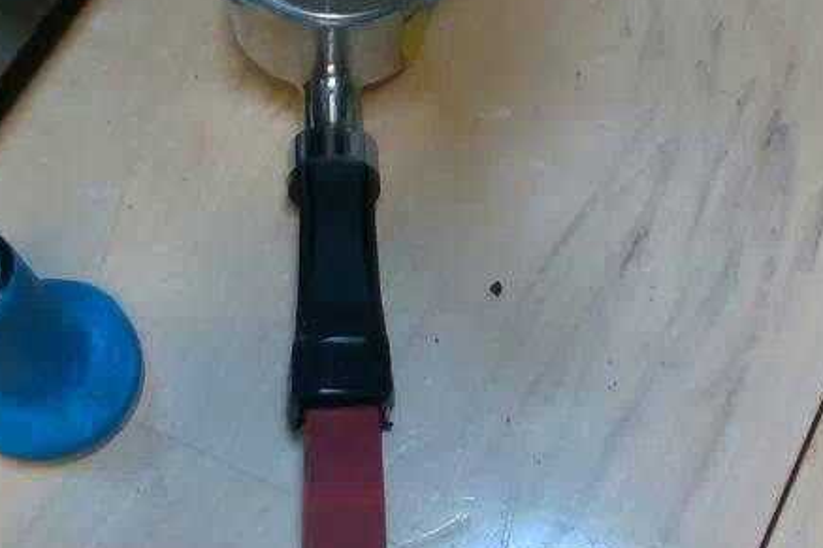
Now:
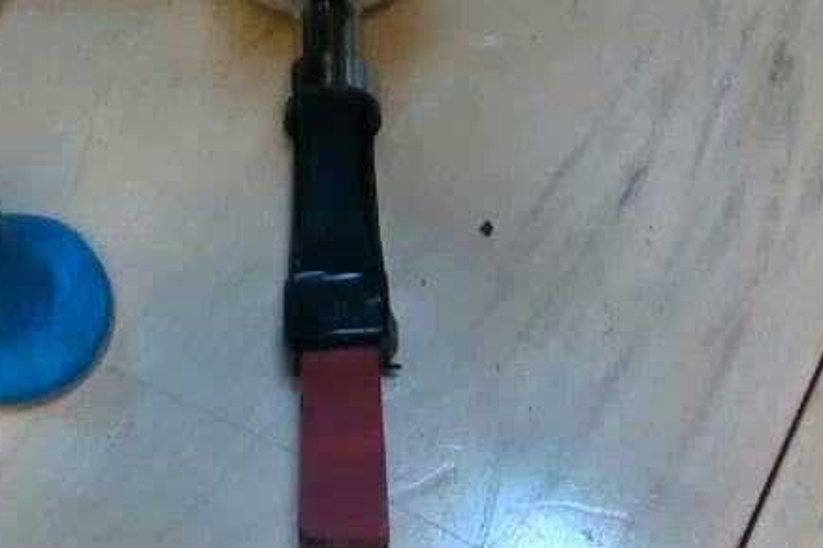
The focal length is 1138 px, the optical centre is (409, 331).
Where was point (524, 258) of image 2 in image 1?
[532, 317]
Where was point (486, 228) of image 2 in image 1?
[496, 288]
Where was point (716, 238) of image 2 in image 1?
[715, 296]
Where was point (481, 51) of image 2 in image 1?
[489, 121]
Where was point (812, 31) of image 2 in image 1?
[805, 99]
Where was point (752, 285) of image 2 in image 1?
[750, 341]
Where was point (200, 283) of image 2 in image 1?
[225, 342]
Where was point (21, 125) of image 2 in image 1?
[57, 194]
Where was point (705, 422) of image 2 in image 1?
[706, 474]
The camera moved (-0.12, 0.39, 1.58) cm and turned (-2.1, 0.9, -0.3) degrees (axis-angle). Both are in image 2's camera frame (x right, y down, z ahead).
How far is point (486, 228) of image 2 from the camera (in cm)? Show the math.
In image 1: (496, 288)
Lens distortion: small
Corrected for the turn = (496, 288) rotated by (2.1, -0.9, 0.3) degrees = (479, 247)
Parallax in y = 247 - 228 = 19 px
Pixels from centre = 247 - 331 = -84 px
Depth = (focal length · move down - pixels from centre · move ahead) / parallax = (1138 · 0.39 - (-84) · 1.58) / 19 = (443.82 - (-132.72)) / 19 = 576.54 / 19 = 30.3 cm
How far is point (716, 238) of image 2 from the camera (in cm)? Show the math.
In image 1: (715, 296)
Lens distortion: small
Corrected for the turn = (715, 296) rotated by (2.1, -0.9, 0.3) degrees = (697, 256)
Parallax in x = 697 - 716 = -19 px
Pixels from centre = 697 - 409 = 288 px
Depth = (focal length · move right - pixels from centre · move ahead) / parallax = (1138 · (-0.12) - 288 · 1.58) / (-19) = (-136.56 - 455.04) / (-19) = -591.6 / (-19) = 31.1 cm
